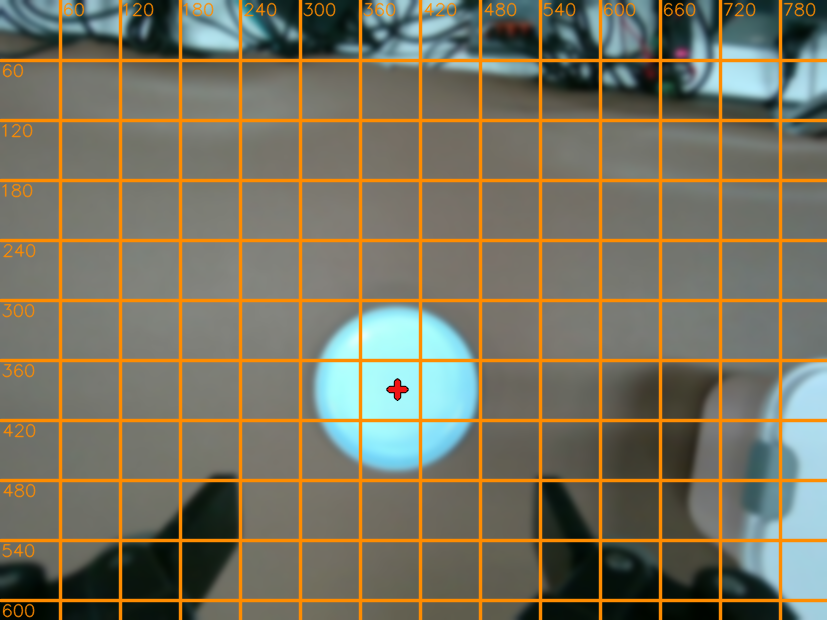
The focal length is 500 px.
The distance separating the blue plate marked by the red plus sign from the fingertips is 17 inches.
